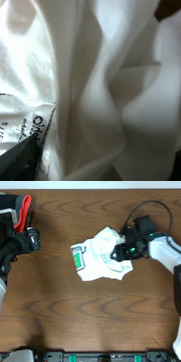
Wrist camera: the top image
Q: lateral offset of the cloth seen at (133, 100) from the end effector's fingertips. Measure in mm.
right 24
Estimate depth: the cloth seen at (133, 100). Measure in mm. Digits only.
91
